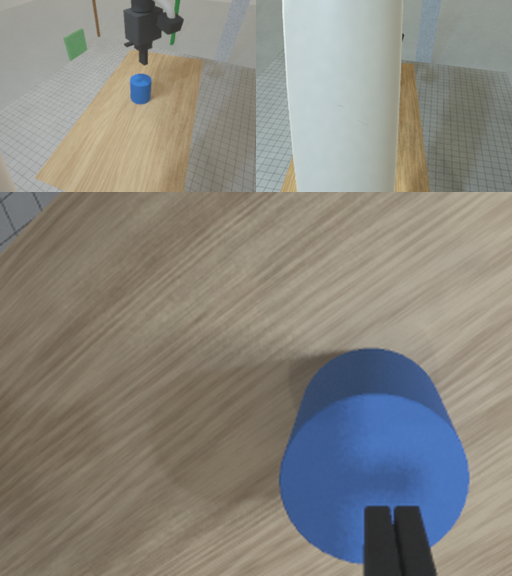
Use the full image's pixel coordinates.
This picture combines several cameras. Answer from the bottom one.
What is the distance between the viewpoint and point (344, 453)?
0.557 feet

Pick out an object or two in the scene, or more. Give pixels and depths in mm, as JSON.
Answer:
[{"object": "cylinder", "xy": [370, 453], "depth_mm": 169}]

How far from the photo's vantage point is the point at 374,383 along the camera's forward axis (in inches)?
6.91

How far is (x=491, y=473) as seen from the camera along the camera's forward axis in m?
0.23

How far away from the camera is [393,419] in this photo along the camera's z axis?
0.17 meters
